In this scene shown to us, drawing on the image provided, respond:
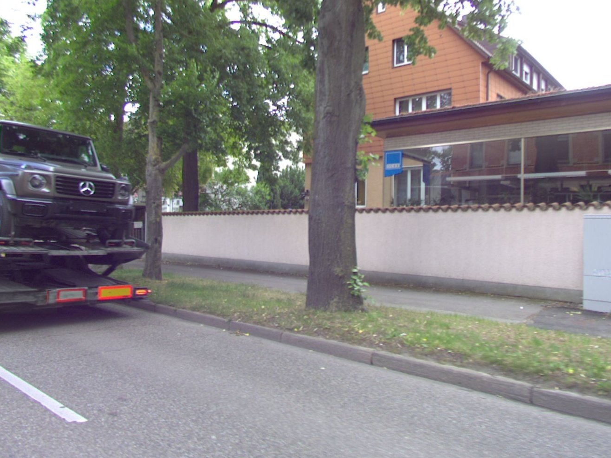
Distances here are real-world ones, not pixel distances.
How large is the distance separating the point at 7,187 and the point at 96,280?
228 centimetres

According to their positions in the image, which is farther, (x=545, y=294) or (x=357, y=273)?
(x=545, y=294)

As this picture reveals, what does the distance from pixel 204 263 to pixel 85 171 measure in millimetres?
9592

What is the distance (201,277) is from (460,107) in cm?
810

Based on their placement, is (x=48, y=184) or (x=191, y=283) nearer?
(x=48, y=184)

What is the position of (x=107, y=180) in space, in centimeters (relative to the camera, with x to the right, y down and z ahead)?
(-271, -65, 635)

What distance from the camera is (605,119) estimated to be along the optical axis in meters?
9.93

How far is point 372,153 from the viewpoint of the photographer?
24.2ft

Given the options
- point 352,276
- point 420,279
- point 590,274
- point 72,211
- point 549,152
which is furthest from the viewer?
point 549,152

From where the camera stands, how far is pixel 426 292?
32.5 feet

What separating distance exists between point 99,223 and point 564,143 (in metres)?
12.5

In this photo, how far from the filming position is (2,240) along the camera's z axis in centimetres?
665

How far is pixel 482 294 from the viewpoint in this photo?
9441 mm

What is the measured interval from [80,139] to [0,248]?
309cm

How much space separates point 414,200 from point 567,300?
615 centimetres

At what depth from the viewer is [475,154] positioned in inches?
616

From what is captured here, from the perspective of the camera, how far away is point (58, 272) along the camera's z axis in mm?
8415

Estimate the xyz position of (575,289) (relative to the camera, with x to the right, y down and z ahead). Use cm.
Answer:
(485, 105, 840)

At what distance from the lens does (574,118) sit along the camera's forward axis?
33.8 feet

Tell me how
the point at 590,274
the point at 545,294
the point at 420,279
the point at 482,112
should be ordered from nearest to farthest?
1. the point at 590,274
2. the point at 545,294
3. the point at 420,279
4. the point at 482,112

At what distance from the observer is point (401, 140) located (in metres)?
13.1

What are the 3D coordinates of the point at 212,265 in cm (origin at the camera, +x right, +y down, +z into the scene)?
(-304, 117, 1526)

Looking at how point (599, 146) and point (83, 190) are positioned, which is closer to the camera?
point (83, 190)
